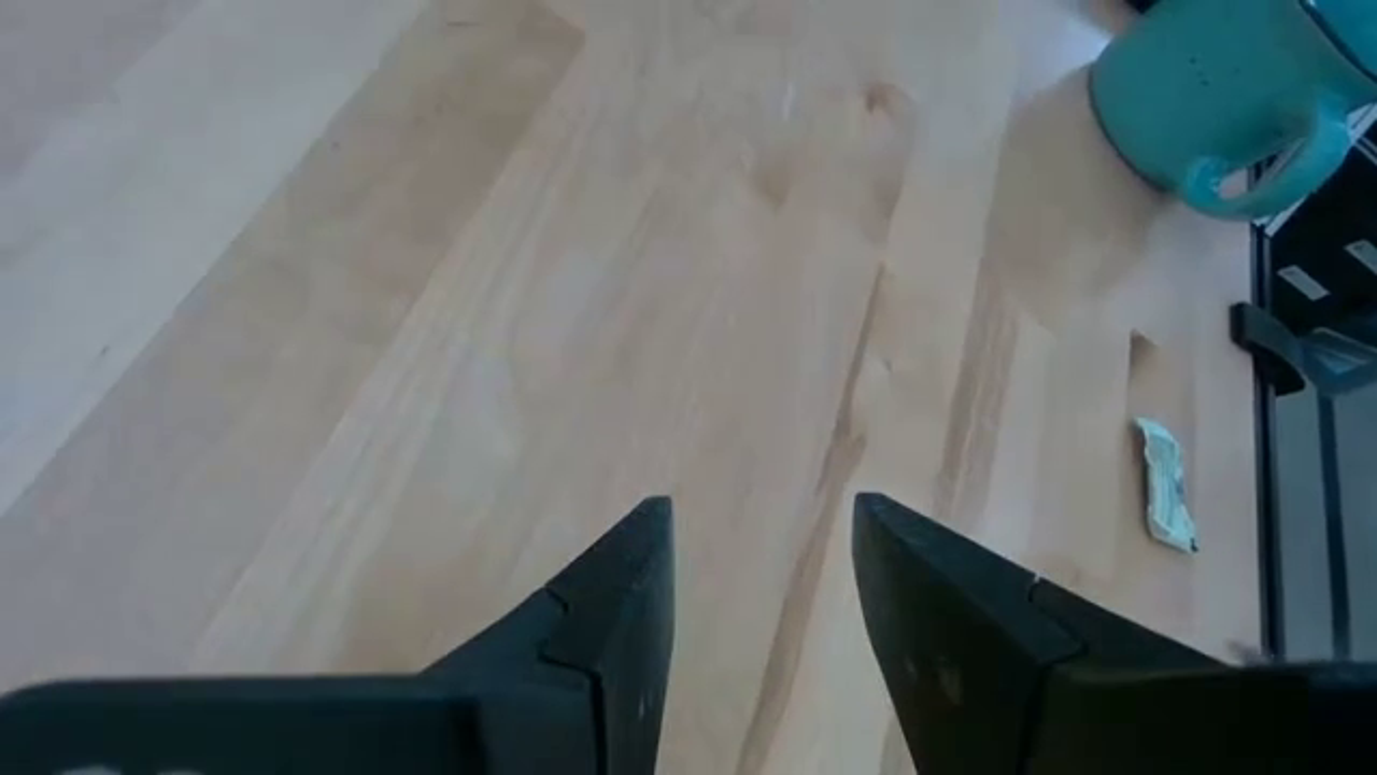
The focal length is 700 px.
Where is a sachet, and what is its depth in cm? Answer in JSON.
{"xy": [1167, 478], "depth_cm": 30.4}
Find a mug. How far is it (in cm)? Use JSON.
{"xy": [1205, 97], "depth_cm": 33.5}
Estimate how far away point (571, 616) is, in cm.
6.8
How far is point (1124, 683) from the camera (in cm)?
4.9
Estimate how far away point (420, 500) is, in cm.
18.1
